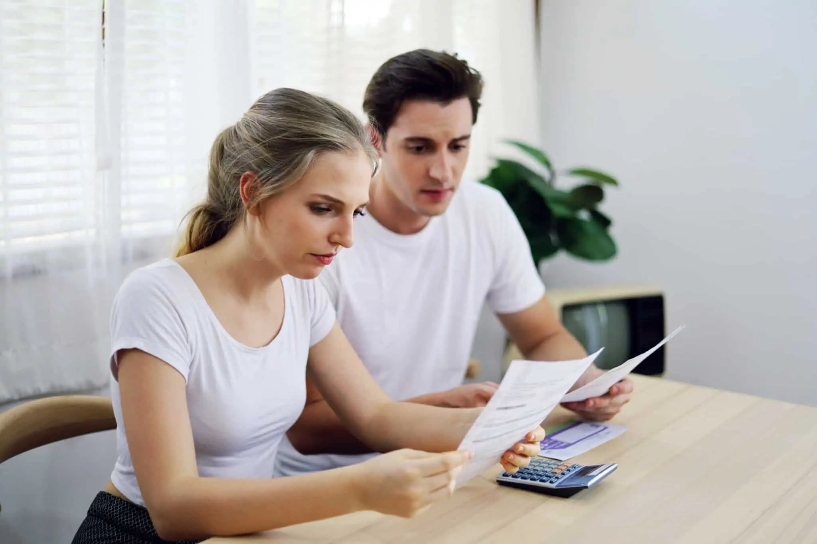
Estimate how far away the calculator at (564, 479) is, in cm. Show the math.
Edges: (496, 481), (617, 464)
Real size ≈ 18.5 cm
Size in the image = √((617 - 496)² + (481 - 464)²) = 122 px
Focal length ≈ 820 px
Depth = focal length × real size / size in the image = 820 × 18.5 / 122 = 124.3 cm
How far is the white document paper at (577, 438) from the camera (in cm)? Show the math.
Edges: (539, 455), (611, 423)
Real size ≈ 14.1 cm
Size in the image = √((611 - 539)² + (455 - 423)²) = 79 px
Depth = focal length × real size / size in the image = 820 × 14.1 / 79 = 146.4 cm
